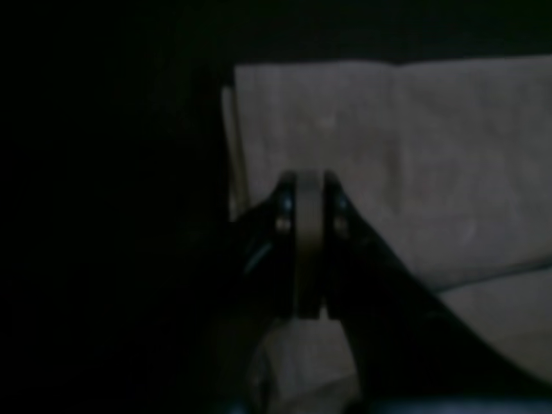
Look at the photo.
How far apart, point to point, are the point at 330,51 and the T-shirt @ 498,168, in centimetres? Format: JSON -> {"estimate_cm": 10.0}
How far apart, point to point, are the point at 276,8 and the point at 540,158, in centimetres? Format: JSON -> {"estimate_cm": 14.5}
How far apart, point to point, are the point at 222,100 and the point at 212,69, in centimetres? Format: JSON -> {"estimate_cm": 1.4}
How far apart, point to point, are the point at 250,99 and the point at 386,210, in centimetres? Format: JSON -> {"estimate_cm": 7.7}
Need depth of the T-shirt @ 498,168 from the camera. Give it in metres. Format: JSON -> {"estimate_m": 0.163}
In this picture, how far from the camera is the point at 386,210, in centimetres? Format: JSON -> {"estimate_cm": 15.4}
